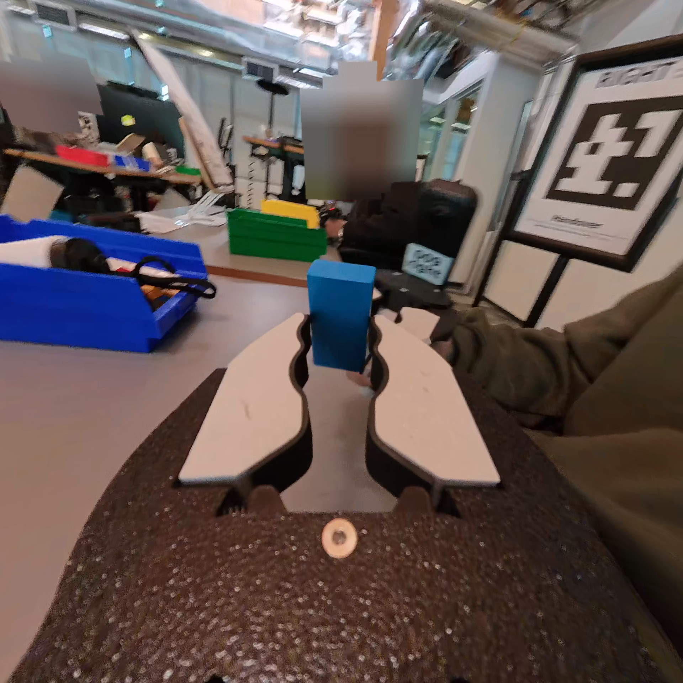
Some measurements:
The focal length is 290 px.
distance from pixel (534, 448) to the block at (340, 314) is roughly 88 millimeters
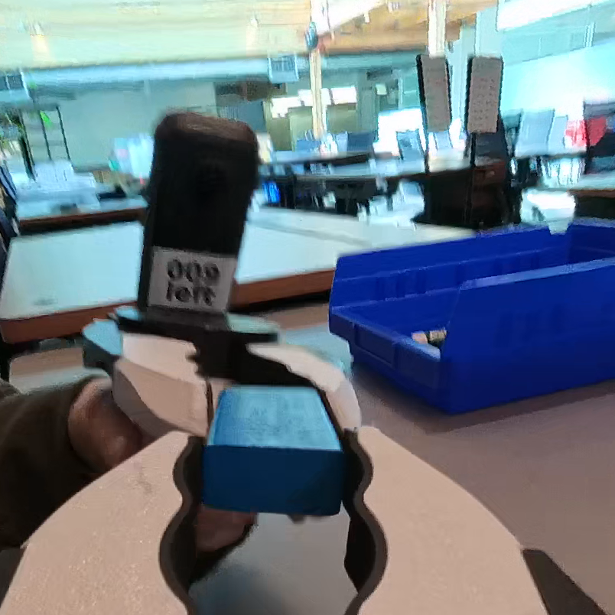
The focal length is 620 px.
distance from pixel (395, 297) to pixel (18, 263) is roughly 912 millimeters
